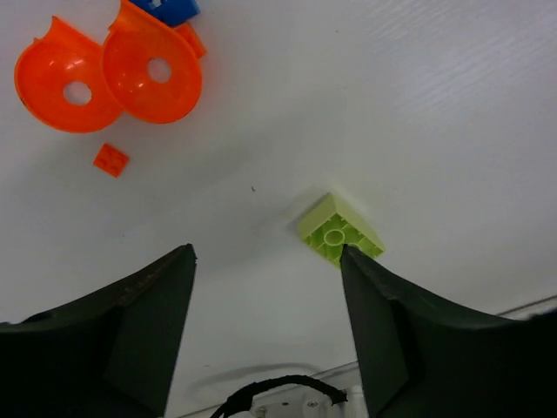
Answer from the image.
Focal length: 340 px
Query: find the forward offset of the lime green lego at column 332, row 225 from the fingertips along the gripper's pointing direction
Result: 1.7 in.
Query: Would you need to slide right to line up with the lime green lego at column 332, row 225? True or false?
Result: True.
